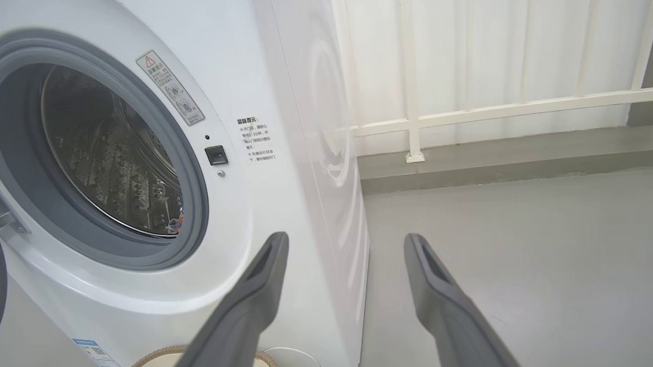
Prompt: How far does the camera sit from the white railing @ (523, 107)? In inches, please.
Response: 42.4

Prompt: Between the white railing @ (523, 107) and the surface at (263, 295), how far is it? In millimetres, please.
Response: 1282

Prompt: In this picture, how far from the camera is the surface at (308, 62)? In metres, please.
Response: 0.399

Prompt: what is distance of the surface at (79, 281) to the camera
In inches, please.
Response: 19.5

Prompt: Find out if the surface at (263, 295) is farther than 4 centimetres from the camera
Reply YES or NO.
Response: YES

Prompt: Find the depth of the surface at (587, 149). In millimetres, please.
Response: 1008

